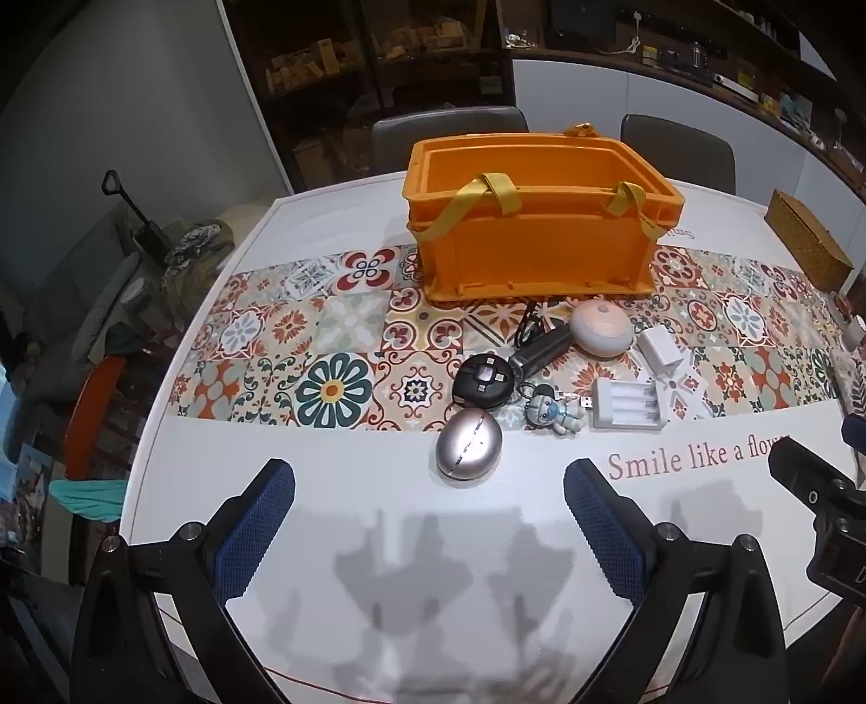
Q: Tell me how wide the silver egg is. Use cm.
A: 5.1
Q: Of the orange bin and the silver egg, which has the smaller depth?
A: silver egg
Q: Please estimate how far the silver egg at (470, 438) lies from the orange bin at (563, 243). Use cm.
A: 22.1
